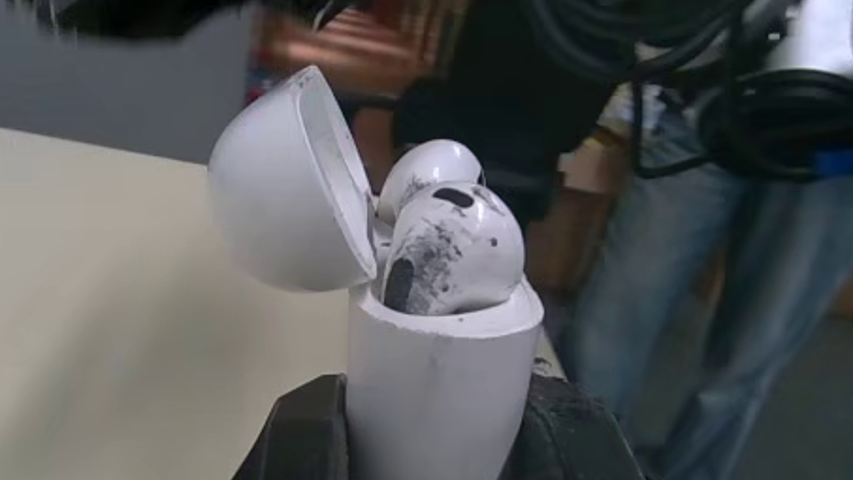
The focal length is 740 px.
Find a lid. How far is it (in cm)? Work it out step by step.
Pixel: (290, 191)
Endpoints: (256, 103), (326, 290)
Size in pixels = √((326 − 256)² + (290 − 103)²) = 200 px
Physical size ≈ 2.0 cm
Distance = focal length × physical size ÷ size in pixels = 740 × 2.0 ÷ 200 = 7.4 cm
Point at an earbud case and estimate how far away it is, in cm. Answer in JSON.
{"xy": [435, 384], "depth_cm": 7.1}
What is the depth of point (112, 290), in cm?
34.5
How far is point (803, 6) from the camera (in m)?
0.27
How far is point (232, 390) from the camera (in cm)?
29.4
